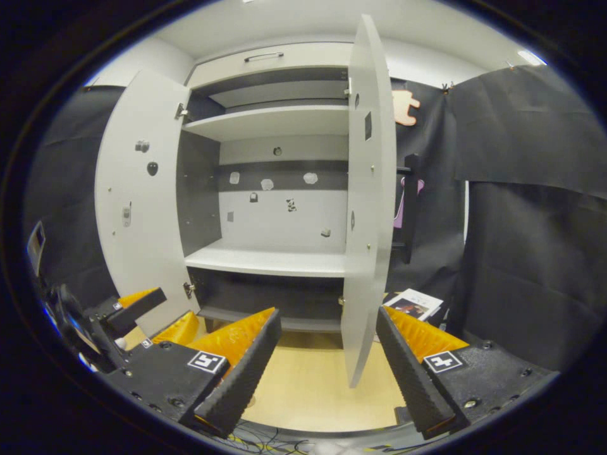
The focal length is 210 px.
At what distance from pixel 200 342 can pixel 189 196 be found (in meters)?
0.580

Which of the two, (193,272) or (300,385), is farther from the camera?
(193,272)

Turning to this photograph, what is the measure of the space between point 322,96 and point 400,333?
31.78 inches

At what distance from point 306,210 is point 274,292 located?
0.354 metres

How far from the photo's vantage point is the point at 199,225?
2.034ft

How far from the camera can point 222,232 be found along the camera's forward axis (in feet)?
2.552

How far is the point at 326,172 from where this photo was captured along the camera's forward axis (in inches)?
27.23

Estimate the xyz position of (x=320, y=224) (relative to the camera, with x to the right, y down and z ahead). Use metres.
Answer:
(0.062, -0.014, 0.731)

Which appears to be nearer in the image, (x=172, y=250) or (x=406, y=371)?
(x=406, y=371)

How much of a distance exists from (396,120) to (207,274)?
1167mm

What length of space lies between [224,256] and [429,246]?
3.204ft

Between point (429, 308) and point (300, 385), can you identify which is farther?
point (429, 308)

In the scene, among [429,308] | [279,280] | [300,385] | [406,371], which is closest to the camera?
[406,371]

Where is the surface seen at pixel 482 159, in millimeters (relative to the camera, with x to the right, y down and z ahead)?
(794, -367, 600)

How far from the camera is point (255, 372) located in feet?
0.263

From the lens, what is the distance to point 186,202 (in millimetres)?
539

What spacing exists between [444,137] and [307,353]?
131.3 centimetres

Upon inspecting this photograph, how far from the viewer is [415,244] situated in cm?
94.7

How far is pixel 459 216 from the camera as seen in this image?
86.0 centimetres

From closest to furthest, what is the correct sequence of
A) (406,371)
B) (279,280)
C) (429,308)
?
1. (406,371)
2. (429,308)
3. (279,280)

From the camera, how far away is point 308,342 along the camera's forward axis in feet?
1.975

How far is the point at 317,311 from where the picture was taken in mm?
590

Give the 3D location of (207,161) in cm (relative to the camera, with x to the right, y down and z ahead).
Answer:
(-34.5, -26.3, 62.5)
